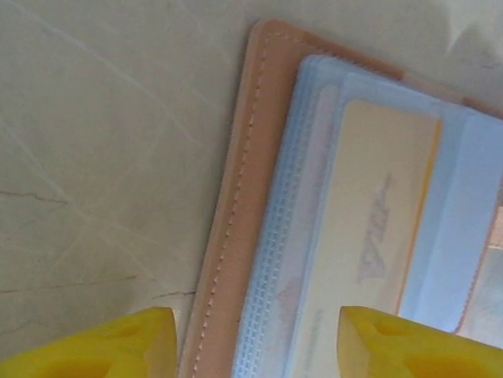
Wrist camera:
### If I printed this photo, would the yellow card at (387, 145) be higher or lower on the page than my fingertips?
Higher

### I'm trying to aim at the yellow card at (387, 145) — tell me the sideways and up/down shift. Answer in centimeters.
Right: 3.8 centimetres, then up: 2.0 centimetres

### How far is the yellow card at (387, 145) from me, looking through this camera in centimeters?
12.7 centimetres

